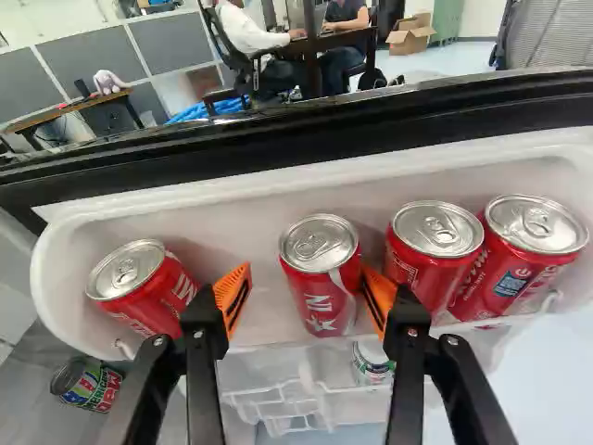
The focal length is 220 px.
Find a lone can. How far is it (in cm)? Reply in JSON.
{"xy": [147, 293], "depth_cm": 15.1}
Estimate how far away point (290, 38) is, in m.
1.68
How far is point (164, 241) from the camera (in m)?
0.18
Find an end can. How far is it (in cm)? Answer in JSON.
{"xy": [519, 260], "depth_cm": 12.8}
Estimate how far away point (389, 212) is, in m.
0.17
